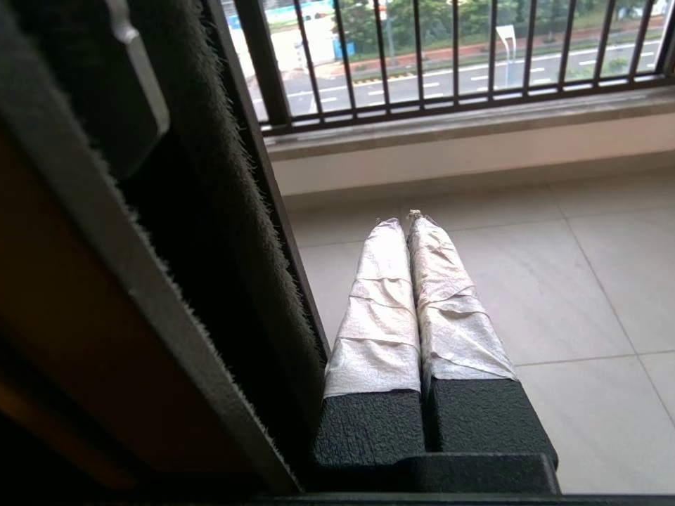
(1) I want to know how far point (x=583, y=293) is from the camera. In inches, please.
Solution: about 53.7 in
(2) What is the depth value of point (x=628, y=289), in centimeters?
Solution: about 134.8 cm
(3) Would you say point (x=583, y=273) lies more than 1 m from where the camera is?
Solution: yes
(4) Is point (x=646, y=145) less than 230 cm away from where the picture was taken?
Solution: yes
